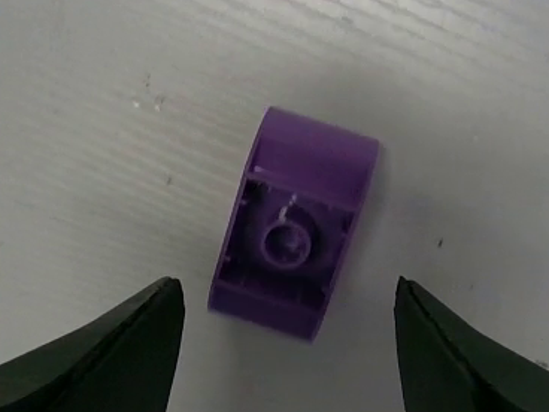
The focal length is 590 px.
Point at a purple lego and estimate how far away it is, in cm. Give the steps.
Pixel: (306, 175)
Edge pixels: (260, 323), (323, 124)
Apparent size = sqrt((323 - 260)^2 + (323 - 124)^2) = 209 px
Real size: about 5.7 cm
Depth = focal length * real size / apparent size = 590 * 5.7 / 209 = 16.1 cm
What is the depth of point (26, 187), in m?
0.176
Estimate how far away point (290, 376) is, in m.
0.187
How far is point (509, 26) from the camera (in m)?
0.155
